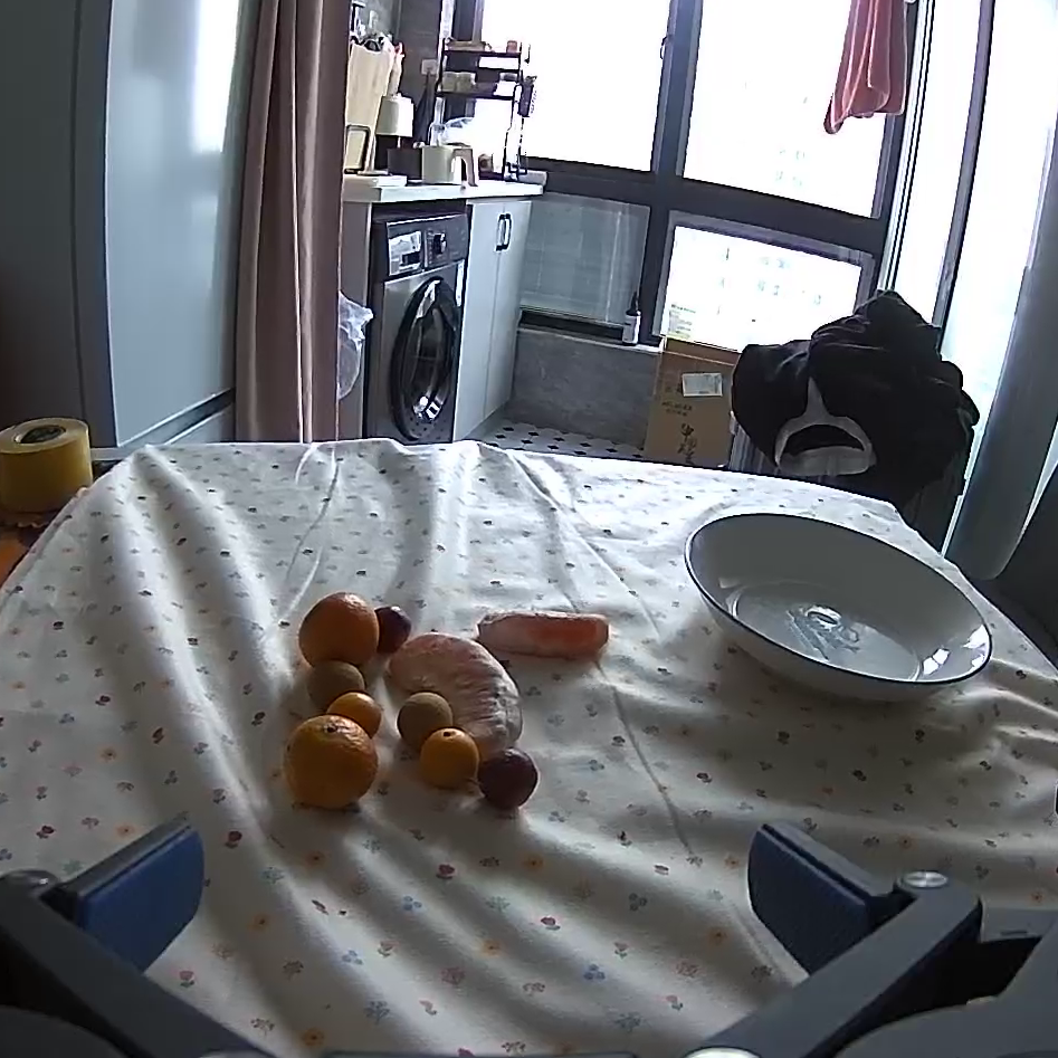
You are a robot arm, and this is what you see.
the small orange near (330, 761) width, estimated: 1.5 in.
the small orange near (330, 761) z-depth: 13.3 in.
